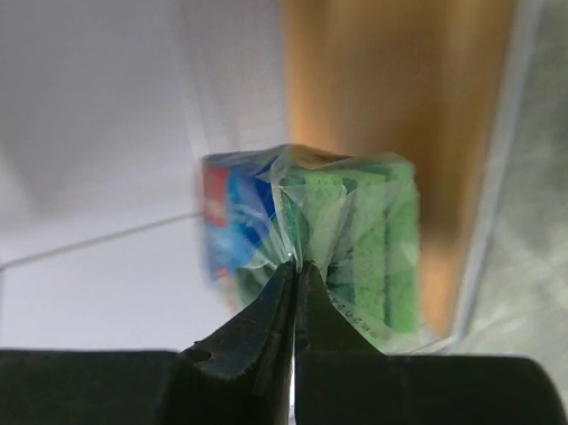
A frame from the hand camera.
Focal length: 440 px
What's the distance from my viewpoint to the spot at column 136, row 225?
approximately 35.3 centimetres
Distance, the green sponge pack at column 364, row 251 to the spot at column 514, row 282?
approximately 8.1 centimetres
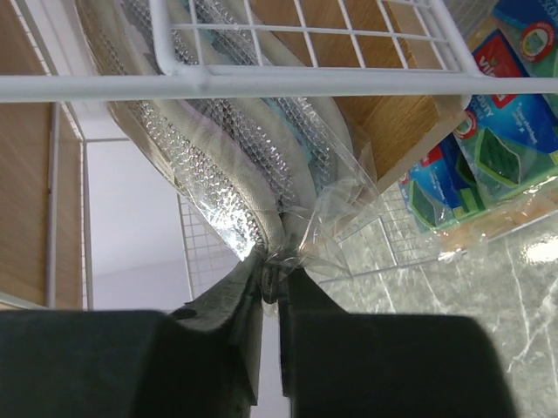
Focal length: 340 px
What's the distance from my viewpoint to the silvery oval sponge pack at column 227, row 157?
approximately 11.4 centimetres
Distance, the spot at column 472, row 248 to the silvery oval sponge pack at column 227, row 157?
approximately 37.4 centimetres
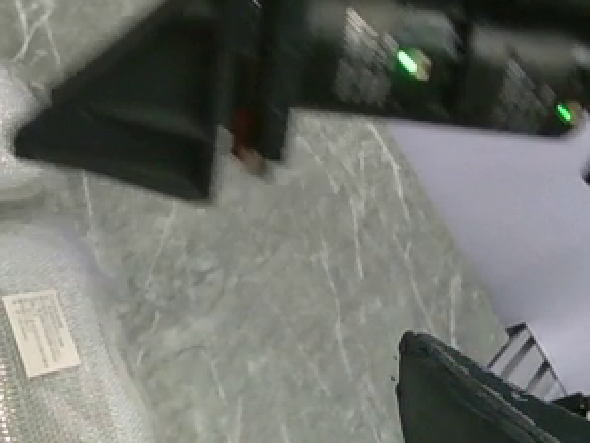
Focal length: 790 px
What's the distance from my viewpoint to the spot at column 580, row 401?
approximately 55.3 centimetres
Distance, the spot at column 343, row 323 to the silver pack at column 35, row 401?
approximately 33.4 centimetres
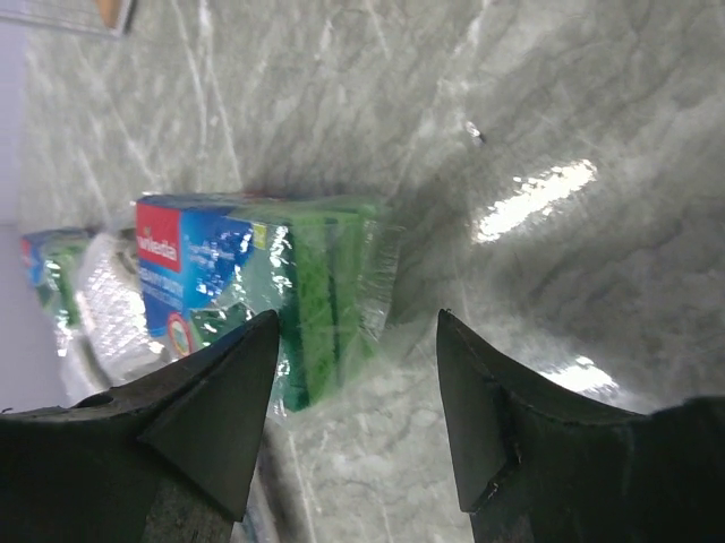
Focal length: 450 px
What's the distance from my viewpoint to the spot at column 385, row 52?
approximately 17.0 centimetres
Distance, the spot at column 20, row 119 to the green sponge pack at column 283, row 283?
approximately 66.6 centimetres
